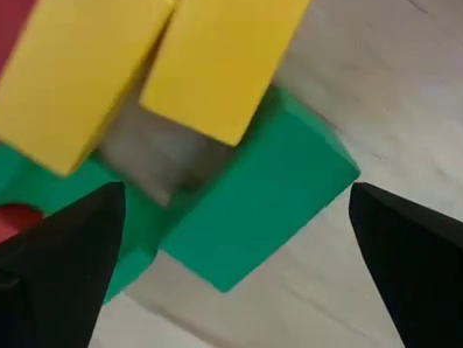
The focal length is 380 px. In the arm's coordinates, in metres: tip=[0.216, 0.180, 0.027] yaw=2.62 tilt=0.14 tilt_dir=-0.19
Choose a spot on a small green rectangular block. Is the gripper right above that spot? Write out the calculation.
Small green rectangular block: pixel (261, 202)
Going straight down, the gripper lands at: (247, 189)
Gap right in the image ≈ 0.004 m
Gap up in the image ≈ -0.005 m
Image right, in the arm's axes = (cos(yaw), sin(yaw)) = (cos(2.62), sin(2.62)) = (-0.867, 0.498)
Image up, in the arm's axes = (-sin(yaw), cos(yaw)) = (-0.498, -0.867)
Move = gap right · image right + gap up · image up = 0.004 · (-0.867, 0.498) + (-0.005) · (-0.498, -0.867) = (-0.001, 0.006) m
Target = tip + move = (0.216, 0.180) + (-0.001, 0.006) = (0.215, 0.186) m
Length of the move = √((-0.001)² + 0.006²) = 0.006 m
Lined up (within 0.02 m)? 0.006 < 0.02, so yes
